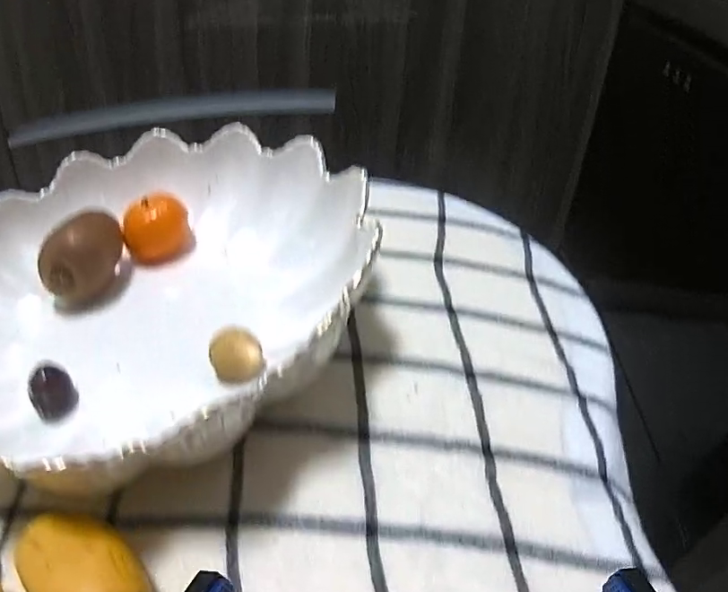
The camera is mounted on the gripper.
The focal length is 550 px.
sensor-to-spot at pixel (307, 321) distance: 11.7in
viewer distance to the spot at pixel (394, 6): 28.9in
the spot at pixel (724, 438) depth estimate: 17.7in
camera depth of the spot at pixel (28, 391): 10.0in
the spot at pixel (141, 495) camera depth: 9.2in
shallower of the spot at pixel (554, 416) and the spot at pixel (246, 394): The spot at pixel (246, 394)
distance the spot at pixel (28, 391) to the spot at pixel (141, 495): 3.5in
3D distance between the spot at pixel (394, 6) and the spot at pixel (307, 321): 24.6in
